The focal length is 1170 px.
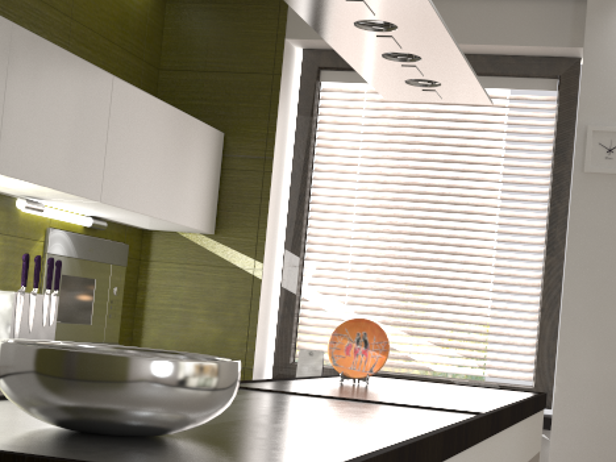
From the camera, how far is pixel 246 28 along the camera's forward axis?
5.02 metres

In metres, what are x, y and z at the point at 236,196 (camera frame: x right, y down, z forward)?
(-0.30, -0.14, 4.95)

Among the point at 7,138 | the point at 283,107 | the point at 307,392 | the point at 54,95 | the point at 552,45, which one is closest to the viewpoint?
the point at 307,392

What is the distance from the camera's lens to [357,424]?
1.95 meters

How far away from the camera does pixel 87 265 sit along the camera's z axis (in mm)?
4567

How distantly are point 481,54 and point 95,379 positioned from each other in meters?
3.77

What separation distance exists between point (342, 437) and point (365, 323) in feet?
5.70

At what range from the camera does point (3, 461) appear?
117cm

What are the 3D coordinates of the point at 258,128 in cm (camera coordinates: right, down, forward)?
(-21, -43, 496)

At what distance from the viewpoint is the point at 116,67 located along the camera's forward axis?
4727mm

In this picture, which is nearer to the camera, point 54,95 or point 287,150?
point 54,95

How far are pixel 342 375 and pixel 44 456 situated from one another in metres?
2.24

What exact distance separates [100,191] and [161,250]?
1115mm

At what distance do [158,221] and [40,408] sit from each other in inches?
124

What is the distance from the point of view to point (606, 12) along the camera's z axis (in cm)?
449

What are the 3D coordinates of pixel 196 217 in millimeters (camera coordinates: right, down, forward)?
(-449, -52, 4752)

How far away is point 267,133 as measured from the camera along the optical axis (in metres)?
4.95

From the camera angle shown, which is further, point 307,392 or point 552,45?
point 552,45

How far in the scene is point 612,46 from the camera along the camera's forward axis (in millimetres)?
4467

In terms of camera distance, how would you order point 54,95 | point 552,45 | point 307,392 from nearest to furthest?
point 307,392
point 54,95
point 552,45

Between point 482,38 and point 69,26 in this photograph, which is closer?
point 69,26

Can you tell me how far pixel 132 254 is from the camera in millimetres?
4971

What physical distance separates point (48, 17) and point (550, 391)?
7.87 feet
